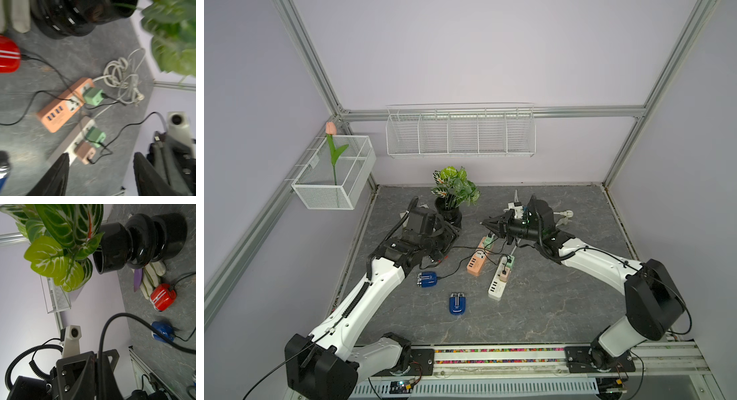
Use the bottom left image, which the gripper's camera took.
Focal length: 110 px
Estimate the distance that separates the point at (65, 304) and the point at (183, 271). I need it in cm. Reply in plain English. The vector from the point at (65, 304) to the point at (183, 271) has a length of 45.9 centimeters.
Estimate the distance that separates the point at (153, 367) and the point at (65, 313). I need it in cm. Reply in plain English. The vector from the point at (153, 367) to the point at (65, 313) has a length of 49.3 centimeters.
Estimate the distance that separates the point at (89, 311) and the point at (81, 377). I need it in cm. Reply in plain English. The vector from the point at (89, 311) to the point at (81, 377) has a length of 58.4 centimeters.
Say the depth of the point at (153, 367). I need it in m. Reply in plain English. From the viewpoint of this photo, the point at (153, 367) is 0.468 meters away.
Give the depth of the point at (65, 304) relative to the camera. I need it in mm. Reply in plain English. In camera coordinates, the point at (65, 304) has a depth of 535 millimeters.
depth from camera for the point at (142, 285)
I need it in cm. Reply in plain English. The point at (142, 285) appears at a camera distance of 39.4 centimeters.
